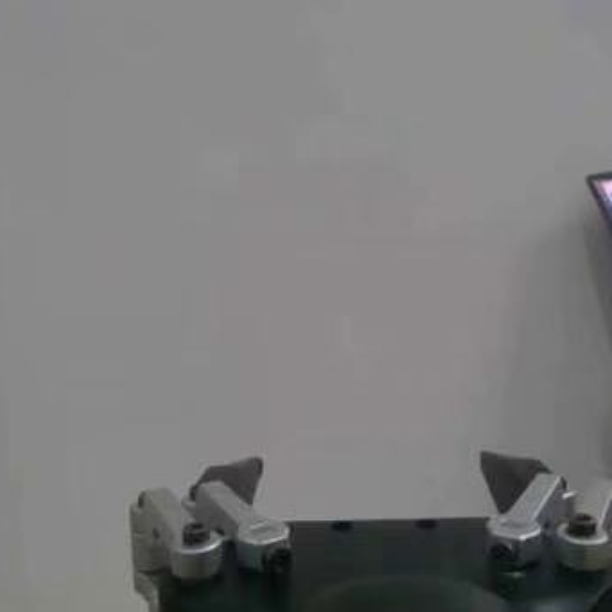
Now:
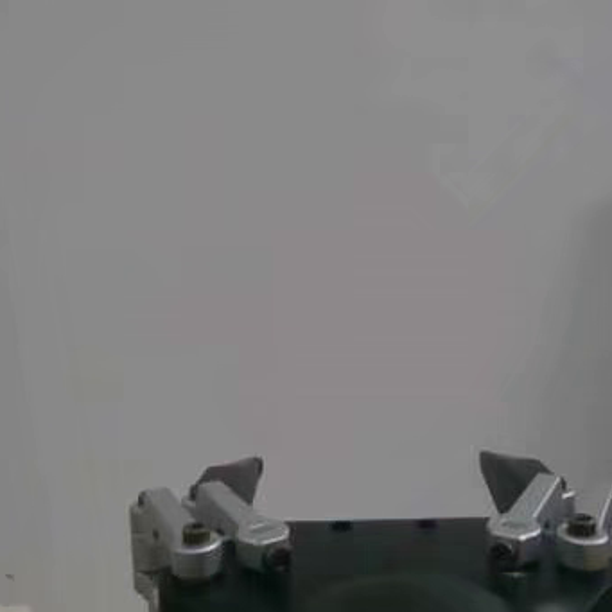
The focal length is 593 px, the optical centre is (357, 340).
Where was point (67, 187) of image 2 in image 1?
[17, 244]
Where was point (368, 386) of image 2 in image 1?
[329, 423]
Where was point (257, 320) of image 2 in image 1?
[214, 364]
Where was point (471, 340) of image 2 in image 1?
[426, 370]
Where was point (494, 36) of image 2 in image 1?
[428, 82]
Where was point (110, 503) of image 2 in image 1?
[71, 561]
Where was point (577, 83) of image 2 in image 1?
[508, 121]
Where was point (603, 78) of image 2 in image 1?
[533, 115]
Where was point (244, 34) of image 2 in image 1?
[189, 90]
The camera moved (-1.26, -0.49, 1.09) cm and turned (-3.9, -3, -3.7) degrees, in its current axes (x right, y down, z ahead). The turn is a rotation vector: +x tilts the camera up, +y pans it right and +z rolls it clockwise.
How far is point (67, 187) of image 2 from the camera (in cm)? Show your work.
Same point in image 1: (17, 244)
Lens distortion: small
Without the rotation = (17, 244) rotated by (3.9, 3, 3.7) degrees = (61, 185)
Disparity in x = 61 − 67 = -6 px, too small to triangulate
Depth by eye ≈ 57.7 cm
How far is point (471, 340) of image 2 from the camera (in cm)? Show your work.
Same point in image 1: (426, 370)
Lens distortion: small
Without the rotation = (426, 370) rotated by (3.9, 3, 3.7) degrees = (457, 335)
Disparity in x = 457 − 471 = -14 px
Pixels from centre = 457 − 357 = 100 px
Depth = (focal length × move right − pixels from centre × move ahead) / disparity = (593 × (-1.26) − 100 × 1.09) / (-14) = (-747.18 − 109) / (-14) = -856.18 / (-14) = 61.2 cm
